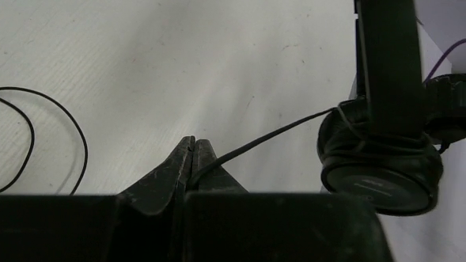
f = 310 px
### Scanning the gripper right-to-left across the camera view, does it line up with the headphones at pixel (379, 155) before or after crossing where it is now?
before

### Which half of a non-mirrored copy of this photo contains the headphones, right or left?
right

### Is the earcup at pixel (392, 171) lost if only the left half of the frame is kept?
yes

